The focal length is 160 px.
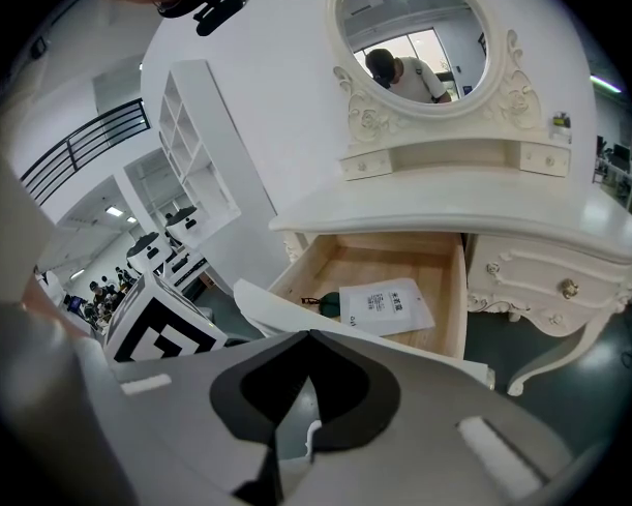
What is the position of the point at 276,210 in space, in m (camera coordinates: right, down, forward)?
(-0.282, -0.306, 1.082)

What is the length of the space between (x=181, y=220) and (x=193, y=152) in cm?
133.8

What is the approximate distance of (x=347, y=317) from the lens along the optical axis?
0.257 metres

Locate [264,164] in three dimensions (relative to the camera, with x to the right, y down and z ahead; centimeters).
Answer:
(-31.9, -55.4, 86.9)

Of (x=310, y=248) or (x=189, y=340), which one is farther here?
(x=310, y=248)

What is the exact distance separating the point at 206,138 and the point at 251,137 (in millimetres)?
271

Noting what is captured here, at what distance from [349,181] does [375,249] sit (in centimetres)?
29.0

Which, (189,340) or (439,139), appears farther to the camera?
(439,139)

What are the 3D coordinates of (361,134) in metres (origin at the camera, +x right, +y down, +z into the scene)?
(0.165, -0.432, 0.477)

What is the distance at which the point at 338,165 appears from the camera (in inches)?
24.68

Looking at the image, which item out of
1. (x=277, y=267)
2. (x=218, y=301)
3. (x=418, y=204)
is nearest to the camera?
(x=418, y=204)

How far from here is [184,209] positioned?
1754mm

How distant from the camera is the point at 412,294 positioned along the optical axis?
25.0 cm

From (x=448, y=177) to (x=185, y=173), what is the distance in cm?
177.8

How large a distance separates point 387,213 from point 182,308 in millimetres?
279

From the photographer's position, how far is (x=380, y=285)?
0.963 ft

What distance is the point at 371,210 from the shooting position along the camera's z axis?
0.894ft

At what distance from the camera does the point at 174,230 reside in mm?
1686

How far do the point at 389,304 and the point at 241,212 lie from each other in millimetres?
953

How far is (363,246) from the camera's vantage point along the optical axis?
1.325 feet

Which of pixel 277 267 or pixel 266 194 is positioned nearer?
pixel 266 194

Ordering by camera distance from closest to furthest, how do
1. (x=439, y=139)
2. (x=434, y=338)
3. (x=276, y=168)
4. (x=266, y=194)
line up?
(x=434, y=338), (x=439, y=139), (x=276, y=168), (x=266, y=194)

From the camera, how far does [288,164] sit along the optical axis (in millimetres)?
777
